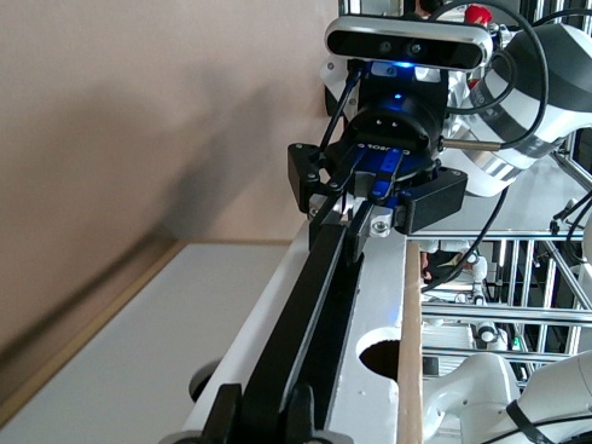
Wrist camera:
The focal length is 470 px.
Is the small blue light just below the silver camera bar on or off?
It is on.
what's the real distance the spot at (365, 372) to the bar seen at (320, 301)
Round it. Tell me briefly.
That's roughly 4 cm.
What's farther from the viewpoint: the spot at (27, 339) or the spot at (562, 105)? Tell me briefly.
The spot at (562, 105) is further.
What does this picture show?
It shows a black robot gripper and a mounted camera over a white surface, with robot arms and metal framing at the right.
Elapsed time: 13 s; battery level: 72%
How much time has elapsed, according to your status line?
13 seconds have elapsed.
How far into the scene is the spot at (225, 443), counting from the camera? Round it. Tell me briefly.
Its depth is about 13 cm.
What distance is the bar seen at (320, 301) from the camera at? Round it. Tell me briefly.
Maybe 20 cm.
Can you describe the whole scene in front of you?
A black gripper with long fingers reaches over a white surface with a round hole in it, next to a plain tan panel that carries a shadow. A silver and black camera is mounted by the gripper, with a white and grey robot arm and black cables beside it. On the right there are metal frames and more white robot arm parts in a cluttered workspace.
